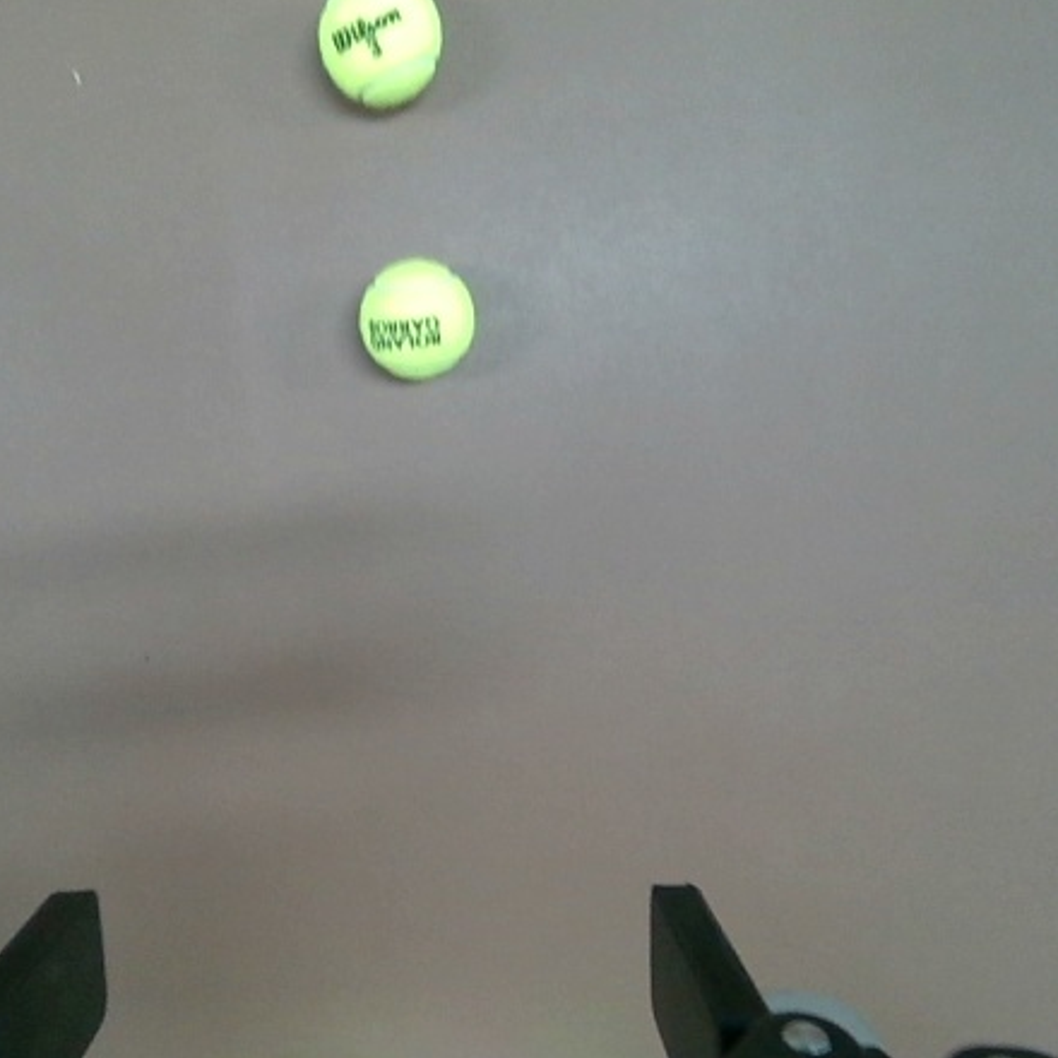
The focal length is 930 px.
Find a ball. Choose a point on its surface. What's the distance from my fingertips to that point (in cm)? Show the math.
Where the fingertips would meet: at (377, 902), depth ≈ 16.4 cm
Ball: at (381, 32), depth ≈ 49.6 cm
Ahead = object depth - fingertip depth = 49.6 - 16.4 = 33.2 cm
Right of the fingertips ≈ -2.0 cm
Down from the fingertips ≈ -34.5 cm
Straight-line distance = sqrt(ahead^2 + right^2 + down^2) = sqrt(33.2^2 + (-2.0)^2 + (-34.5)^2) = 47.9 cm
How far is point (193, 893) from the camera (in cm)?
66.3
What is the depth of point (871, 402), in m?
0.60
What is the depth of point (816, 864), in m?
0.66
